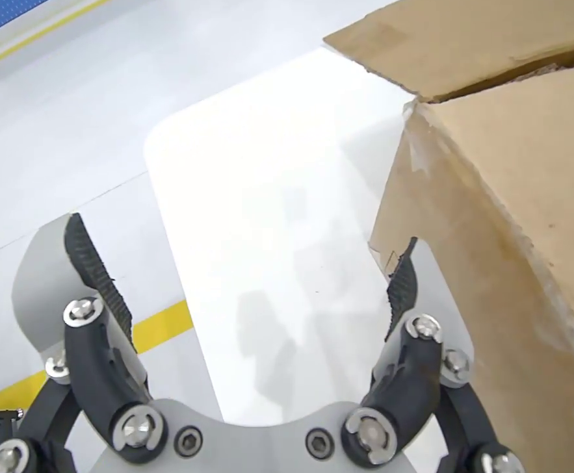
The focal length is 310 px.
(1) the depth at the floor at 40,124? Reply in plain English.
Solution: Judging by eye, the floor at 40,124 is 143.2 centimeters from the camera.
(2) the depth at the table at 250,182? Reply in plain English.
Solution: Judging by eye, the table at 250,182 is 32.7 centimeters from the camera.
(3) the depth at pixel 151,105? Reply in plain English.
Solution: Judging by eye, pixel 151,105 is 137.0 centimeters from the camera.
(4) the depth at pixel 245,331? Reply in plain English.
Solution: Judging by eye, pixel 245,331 is 26.1 centimeters from the camera.
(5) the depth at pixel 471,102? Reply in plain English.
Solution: Judging by eye, pixel 471,102 is 13.9 centimeters from the camera.
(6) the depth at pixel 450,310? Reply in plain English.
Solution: Judging by eye, pixel 450,310 is 9.5 centimeters from the camera.
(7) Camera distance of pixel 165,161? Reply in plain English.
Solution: Pixel 165,161 is at a depth of 35.1 centimeters.
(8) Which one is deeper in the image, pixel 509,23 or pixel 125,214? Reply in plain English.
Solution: Of pixel 125,214 and pixel 509,23, the more remote from the camera is pixel 125,214.
